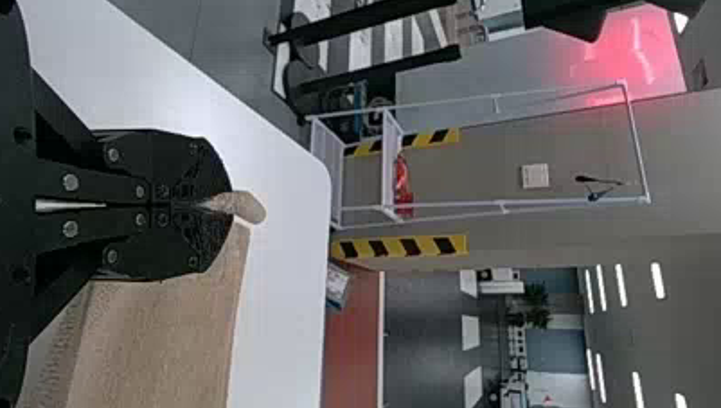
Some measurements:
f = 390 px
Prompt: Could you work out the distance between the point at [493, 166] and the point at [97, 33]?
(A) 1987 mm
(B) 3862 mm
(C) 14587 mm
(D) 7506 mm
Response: (A)

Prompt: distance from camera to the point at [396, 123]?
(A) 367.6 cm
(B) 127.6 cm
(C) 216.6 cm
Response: (C)

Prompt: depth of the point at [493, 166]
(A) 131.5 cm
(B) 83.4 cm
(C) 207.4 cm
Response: (C)

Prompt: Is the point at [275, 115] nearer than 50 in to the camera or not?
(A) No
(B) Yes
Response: (A)

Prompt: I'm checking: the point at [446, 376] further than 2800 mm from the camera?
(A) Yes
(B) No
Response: (A)

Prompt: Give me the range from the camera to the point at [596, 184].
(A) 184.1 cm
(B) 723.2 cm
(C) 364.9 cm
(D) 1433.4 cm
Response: (A)

